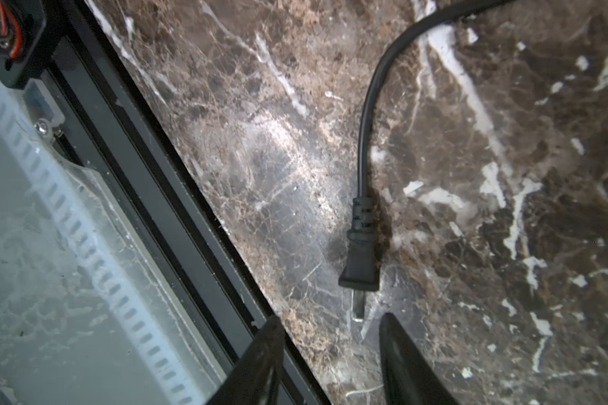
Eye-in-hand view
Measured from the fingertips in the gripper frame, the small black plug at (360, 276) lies 0.6 in to the right, 0.2 in up and 0.9 in forward.
